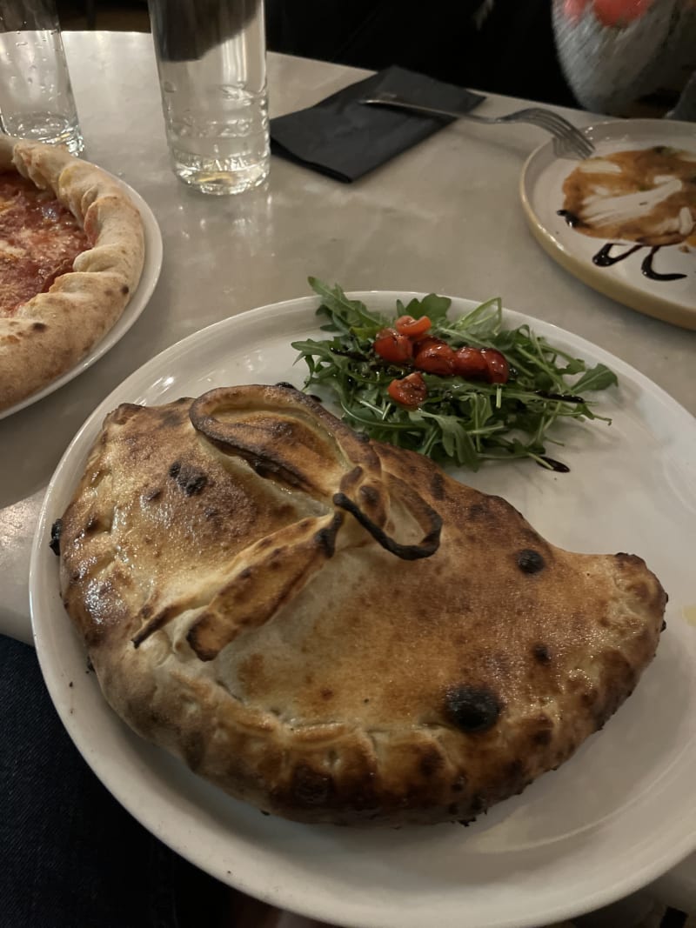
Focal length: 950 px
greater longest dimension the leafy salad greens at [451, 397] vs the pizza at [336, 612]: pizza
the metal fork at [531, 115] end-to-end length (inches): 7.1
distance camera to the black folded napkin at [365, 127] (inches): 29.7
